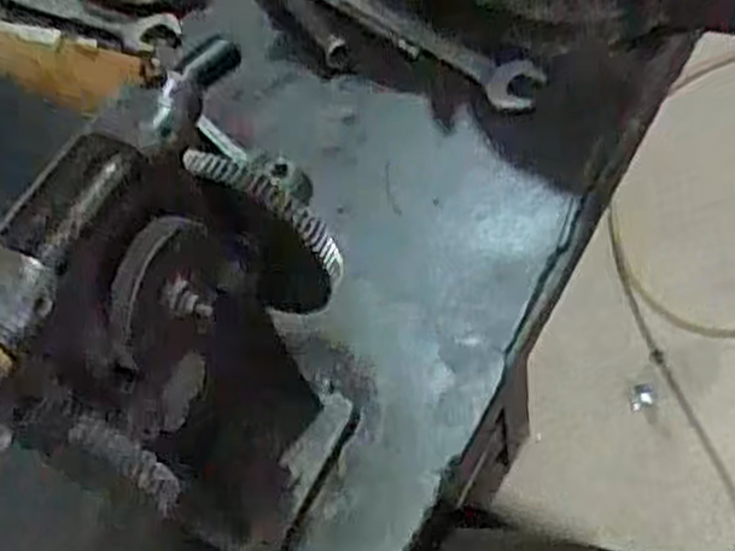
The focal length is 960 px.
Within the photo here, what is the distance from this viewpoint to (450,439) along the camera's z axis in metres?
0.416

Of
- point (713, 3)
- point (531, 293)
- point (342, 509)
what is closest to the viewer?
point (342, 509)

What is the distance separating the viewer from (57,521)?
38.6cm

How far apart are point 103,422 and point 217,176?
9.1cm

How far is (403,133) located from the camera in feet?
1.727

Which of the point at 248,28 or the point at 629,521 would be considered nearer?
the point at 248,28

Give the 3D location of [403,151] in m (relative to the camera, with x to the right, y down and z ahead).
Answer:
(0.020, -0.065, 0.517)

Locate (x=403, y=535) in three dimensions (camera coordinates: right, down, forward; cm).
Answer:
(1.5, 10.8, 38.9)

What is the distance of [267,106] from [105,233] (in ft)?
0.892

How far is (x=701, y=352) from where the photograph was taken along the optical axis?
1.066 meters

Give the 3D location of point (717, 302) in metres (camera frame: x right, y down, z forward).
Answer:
(0.425, 0.032, 1.133)

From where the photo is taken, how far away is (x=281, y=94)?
55.8 cm

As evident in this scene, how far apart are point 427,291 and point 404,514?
11.5 cm

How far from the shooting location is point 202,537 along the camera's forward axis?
0.388 meters

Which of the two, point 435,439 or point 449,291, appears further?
point 449,291

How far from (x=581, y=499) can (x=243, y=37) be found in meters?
0.640

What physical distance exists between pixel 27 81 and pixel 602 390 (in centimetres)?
74.1

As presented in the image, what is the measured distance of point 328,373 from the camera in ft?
1.413

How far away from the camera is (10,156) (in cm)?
52.6

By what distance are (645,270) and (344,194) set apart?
698 millimetres

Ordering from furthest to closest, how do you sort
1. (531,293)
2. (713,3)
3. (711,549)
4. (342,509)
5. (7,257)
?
1. (711,549)
2. (713,3)
3. (531,293)
4. (342,509)
5. (7,257)

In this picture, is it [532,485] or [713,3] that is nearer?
[713,3]

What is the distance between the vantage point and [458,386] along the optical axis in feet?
1.411
